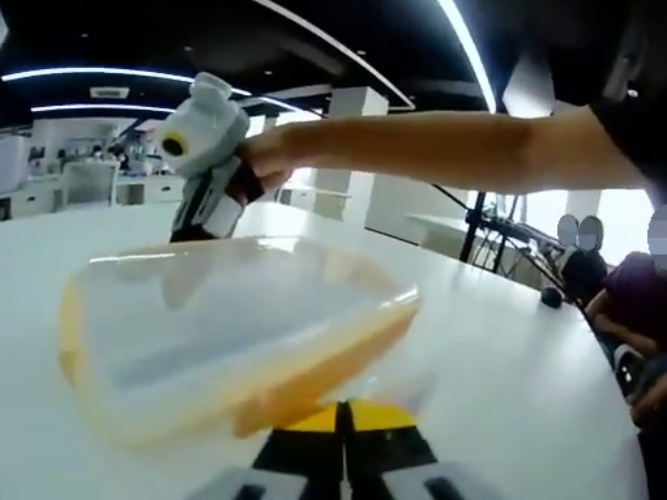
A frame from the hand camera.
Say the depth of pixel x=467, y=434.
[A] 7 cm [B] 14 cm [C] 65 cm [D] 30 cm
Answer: B
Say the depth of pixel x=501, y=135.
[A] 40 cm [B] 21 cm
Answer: B
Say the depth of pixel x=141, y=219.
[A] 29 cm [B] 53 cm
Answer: B
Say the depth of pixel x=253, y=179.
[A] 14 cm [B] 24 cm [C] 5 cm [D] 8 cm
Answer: B
